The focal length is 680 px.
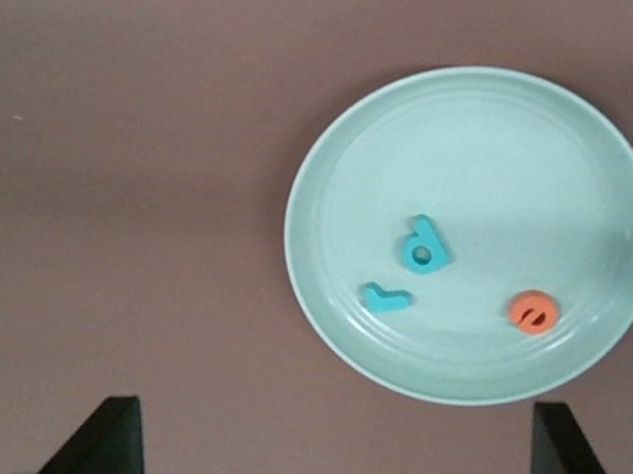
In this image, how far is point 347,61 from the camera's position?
1.160 ft

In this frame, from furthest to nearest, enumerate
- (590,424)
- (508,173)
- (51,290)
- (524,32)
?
(51,290), (590,424), (508,173), (524,32)

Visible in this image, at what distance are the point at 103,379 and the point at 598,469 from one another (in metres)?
0.407

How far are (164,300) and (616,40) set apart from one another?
0.306 m

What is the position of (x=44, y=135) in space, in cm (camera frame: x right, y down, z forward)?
(-15.8, -6.1, 40.8)

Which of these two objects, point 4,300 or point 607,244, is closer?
point 607,244

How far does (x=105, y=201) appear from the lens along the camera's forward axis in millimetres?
418

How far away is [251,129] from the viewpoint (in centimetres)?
38.1

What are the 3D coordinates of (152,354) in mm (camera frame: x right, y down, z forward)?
(-104, 75, 459)

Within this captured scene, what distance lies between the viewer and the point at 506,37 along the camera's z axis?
332mm

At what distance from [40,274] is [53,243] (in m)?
0.026

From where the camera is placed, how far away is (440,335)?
0.406 m

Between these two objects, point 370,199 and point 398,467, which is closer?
point 370,199

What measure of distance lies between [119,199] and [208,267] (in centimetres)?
6.6

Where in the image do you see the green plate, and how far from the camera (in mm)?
(473, 234), 375 mm

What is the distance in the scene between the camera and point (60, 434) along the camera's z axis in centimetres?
50.3

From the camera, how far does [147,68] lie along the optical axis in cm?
37.8

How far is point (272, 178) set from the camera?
0.391 meters
